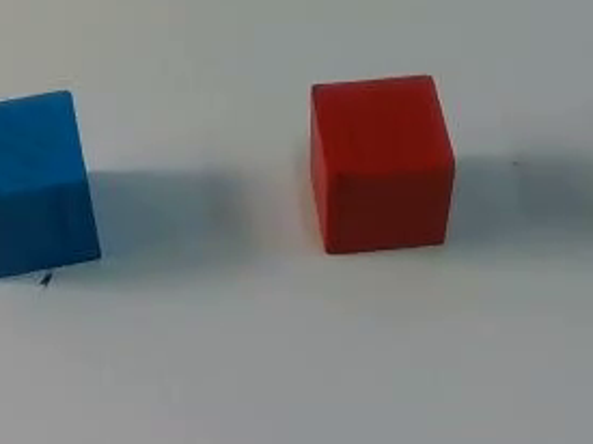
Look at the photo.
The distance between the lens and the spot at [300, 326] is 50 cm.
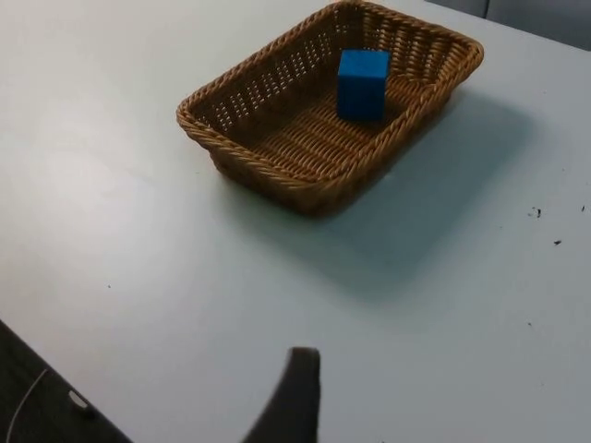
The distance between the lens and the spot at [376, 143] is 49 cm.
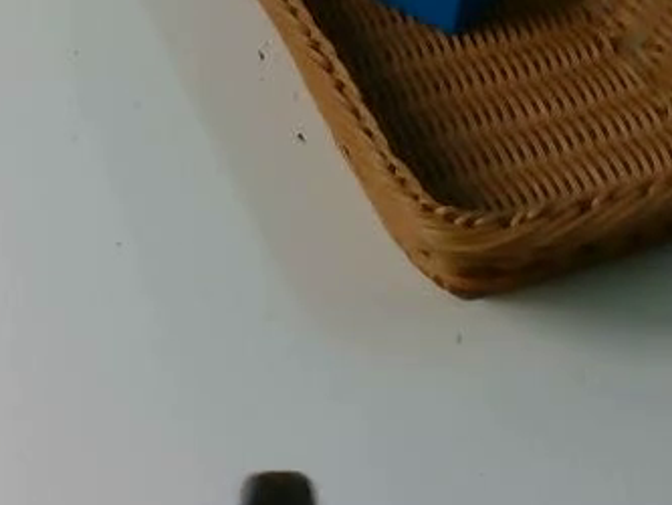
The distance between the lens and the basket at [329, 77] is 48 cm.
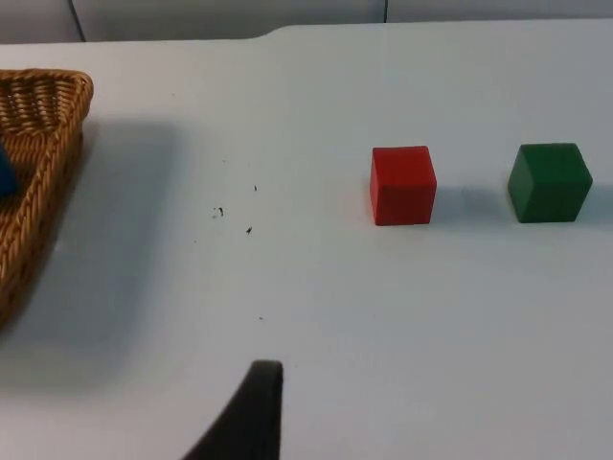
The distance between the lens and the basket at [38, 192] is 47 cm.
